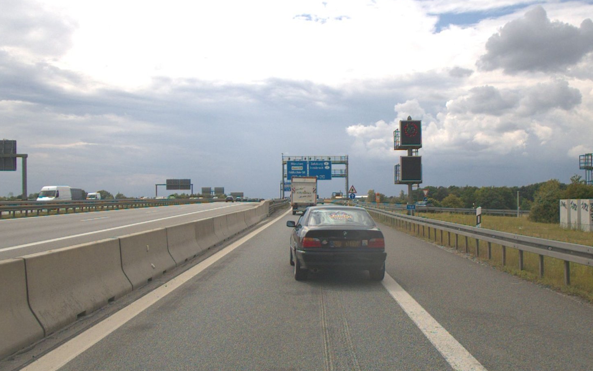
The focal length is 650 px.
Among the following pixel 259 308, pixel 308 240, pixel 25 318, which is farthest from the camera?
pixel 308 240

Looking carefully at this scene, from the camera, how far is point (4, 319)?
6404mm

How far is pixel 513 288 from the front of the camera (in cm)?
1128

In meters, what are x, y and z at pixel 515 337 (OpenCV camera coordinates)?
(2.42, 1.60, 7.22)

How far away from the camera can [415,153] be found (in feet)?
142

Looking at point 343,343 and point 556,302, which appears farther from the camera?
point 556,302

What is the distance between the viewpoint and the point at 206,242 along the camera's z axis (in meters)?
18.4

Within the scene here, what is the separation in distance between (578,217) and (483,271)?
27.8 m

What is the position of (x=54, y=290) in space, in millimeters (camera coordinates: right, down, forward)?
(-2822, 1162, 7646)

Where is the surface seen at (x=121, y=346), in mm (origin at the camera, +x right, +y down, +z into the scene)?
(-1799, 1584, 6750)

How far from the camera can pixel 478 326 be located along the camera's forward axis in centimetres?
781

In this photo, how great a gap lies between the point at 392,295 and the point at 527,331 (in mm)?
3158

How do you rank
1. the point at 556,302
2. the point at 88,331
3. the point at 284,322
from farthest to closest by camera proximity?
1. the point at 556,302
2. the point at 284,322
3. the point at 88,331

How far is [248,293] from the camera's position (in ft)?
34.2

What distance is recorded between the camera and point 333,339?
698cm

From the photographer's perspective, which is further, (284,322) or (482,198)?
(482,198)

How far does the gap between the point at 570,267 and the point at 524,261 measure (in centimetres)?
102

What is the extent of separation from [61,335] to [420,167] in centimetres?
3743

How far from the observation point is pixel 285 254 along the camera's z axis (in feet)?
57.3

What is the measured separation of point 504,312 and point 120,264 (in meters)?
5.82

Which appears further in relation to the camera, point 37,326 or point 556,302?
point 556,302

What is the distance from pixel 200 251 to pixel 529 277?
8209 mm

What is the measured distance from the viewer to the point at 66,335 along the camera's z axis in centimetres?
715
